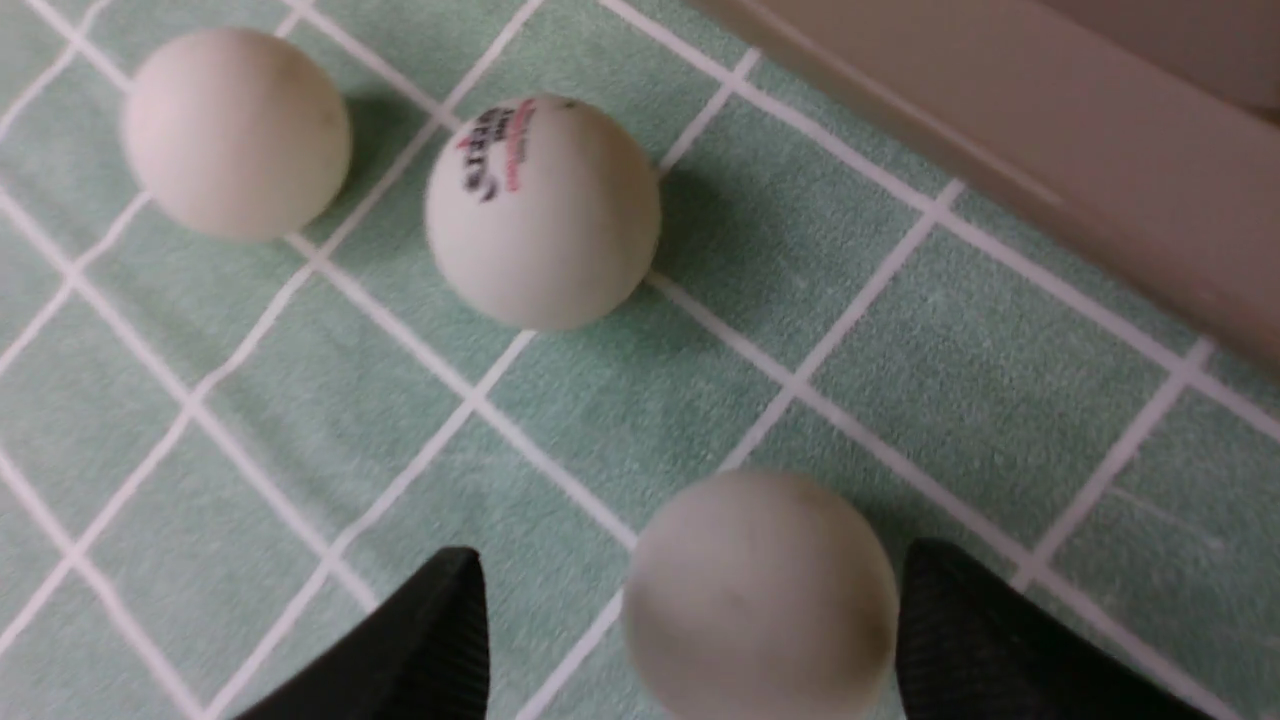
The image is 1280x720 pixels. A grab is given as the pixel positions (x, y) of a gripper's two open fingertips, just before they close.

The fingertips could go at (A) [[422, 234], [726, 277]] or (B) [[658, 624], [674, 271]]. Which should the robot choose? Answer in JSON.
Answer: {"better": "A", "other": "finger_hits_object"}

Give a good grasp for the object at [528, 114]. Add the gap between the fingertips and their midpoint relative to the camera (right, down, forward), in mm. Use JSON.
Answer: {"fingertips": [[453, 361], [700, 138]], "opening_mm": 63, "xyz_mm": [-16, -24, 171]}

